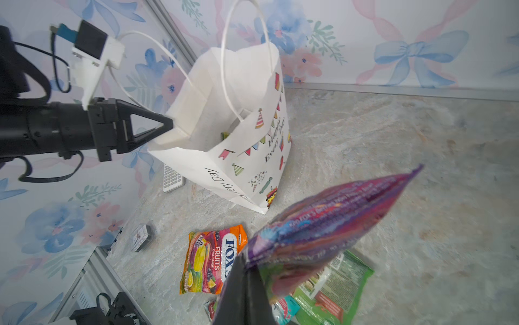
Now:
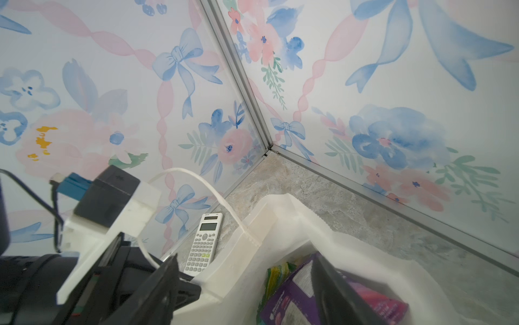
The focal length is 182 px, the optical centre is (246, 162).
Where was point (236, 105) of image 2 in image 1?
[165, 43]
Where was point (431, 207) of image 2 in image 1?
[316, 75]
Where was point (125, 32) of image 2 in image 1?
out of view
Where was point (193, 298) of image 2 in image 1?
[169, 127]
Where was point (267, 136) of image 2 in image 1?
hidden
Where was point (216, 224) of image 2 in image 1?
hidden
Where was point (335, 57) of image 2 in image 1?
out of view
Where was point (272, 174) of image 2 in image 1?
hidden
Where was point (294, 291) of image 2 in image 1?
hidden
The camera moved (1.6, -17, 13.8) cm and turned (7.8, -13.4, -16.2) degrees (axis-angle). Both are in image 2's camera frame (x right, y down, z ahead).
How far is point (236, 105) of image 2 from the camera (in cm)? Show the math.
Match in image 1: (165, 43)
Lens distortion: small, but non-square pixels can throw off triangulation
Depth ~ 60.7 cm
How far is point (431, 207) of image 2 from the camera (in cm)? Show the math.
Match in image 1: (316, 75)
Lens distortion: small, but non-square pixels can throw off triangulation
Depth ~ 35.7 cm
